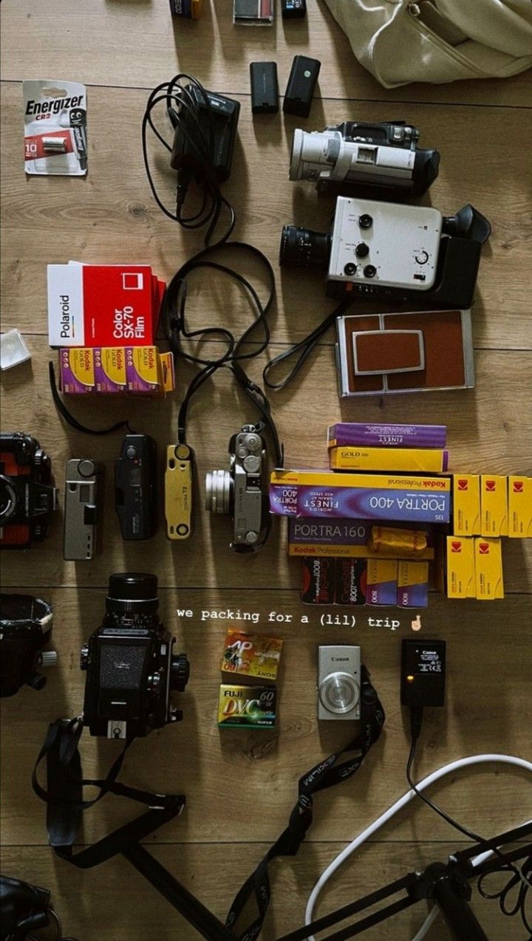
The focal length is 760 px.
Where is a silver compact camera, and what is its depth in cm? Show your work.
Position in the image: (241, 490)
Edges: (242, 552), (243, 425)
Size in the image = sqrt((243 - 242)^2 + (552 - 425)^2) = 127 px
Real size ≈ 14.8 cm
Depth = focal length * real size / size in the image = 760 * 14.8 / 127 = 88.6 cm
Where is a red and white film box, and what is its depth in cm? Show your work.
Position in the image: (103, 305)
Edges: (48, 305), (160, 304)
Size in the image = sqrt((160 - 48)^2 + (305 - 304)^2) = 112 px
Real size ≈ 13.3 cm
Depth = focal length * real size / size in the image = 760 * 13.3 / 112 = 90.2 cm
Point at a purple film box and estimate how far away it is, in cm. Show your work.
Position in the image: (361, 504)
Edges: (270, 501), (450, 507)
Size in the image = sqrt((450 - 270)^2 + (507 - 501)^2) = 180 px
Real size ≈ 21.3 cm
Depth = focal length * real size / size in the image = 760 * 21.3 / 180 = 89.9 cm
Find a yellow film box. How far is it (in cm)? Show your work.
Position in the image: (389, 459)
Edges: (329, 459), (447, 460)
Size in the image = sqrt((447 - 329)^2 + (460 - 459)^2) = 118 px
Real size ≈ 14.1 cm
Depth = focal length * real size / size in the image = 760 * 14.1 / 118 = 90.8 cm
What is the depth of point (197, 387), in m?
0.954
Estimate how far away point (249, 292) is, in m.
0.960
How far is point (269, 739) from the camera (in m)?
0.961
